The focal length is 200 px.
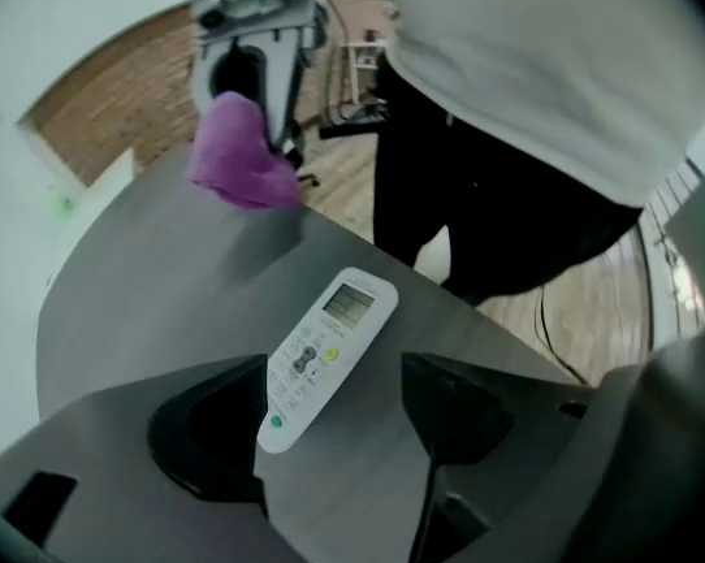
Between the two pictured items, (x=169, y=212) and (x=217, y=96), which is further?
(x=169, y=212)

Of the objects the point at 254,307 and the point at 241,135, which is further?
the point at 254,307

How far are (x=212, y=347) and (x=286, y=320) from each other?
0.076 metres

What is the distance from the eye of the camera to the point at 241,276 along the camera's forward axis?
174mm

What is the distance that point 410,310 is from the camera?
152 mm

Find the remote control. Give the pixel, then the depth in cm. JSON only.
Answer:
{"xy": [328, 330], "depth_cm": 13.2}

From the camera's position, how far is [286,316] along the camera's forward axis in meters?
0.156

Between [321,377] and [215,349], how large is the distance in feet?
0.345

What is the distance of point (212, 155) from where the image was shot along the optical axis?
87 mm

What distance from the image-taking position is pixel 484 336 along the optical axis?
0.139 m

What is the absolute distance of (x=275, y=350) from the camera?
0.146 metres

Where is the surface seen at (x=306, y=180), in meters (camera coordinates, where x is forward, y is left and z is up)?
(1.208, 0.310, 0.695)

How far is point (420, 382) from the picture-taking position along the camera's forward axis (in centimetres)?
7.6

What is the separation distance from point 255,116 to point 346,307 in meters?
0.147

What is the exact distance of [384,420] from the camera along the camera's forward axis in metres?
0.123

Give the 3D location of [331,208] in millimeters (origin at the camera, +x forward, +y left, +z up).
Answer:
(1088, 122, 426)

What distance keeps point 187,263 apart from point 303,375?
0.193m

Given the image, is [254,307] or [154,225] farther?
[154,225]
